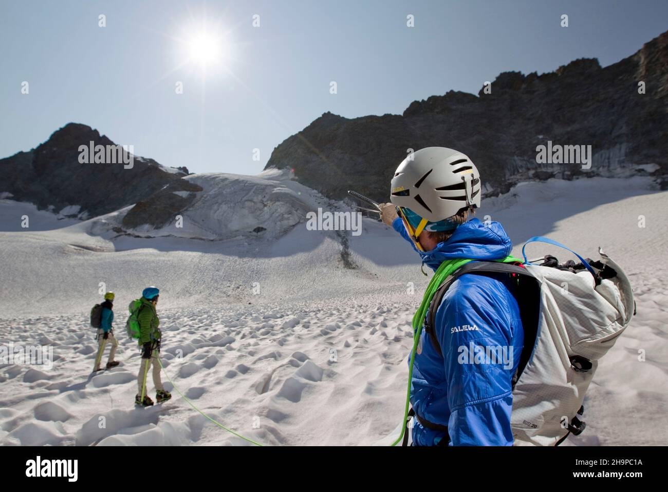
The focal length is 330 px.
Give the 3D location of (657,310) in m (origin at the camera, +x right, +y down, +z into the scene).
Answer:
(5.84, 1.16, 5.91)

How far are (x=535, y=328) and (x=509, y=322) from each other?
17cm

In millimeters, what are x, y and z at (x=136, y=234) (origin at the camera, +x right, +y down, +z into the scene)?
(-20803, -1166, 34562)

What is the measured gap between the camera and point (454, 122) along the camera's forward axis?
57.5m

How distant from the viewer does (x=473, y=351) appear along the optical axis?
49.7 inches

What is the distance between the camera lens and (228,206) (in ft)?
121

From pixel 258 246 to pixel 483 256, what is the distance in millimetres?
30940

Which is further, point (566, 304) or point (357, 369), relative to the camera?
point (357, 369)

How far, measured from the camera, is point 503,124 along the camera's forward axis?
54125 mm

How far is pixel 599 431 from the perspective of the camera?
294cm

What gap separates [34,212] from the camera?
216 feet

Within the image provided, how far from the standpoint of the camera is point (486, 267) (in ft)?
4.84

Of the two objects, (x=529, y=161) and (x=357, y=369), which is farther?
(x=529, y=161)

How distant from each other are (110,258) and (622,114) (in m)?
61.3

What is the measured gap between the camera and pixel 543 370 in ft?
4.92

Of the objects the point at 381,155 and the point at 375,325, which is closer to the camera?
the point at 375,325

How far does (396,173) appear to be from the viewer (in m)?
2.18

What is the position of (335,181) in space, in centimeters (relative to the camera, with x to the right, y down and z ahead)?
(18, -893, 4569)

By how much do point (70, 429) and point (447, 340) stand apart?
4.97 m

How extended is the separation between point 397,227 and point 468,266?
1358mm

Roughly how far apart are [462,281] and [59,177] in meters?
95.6
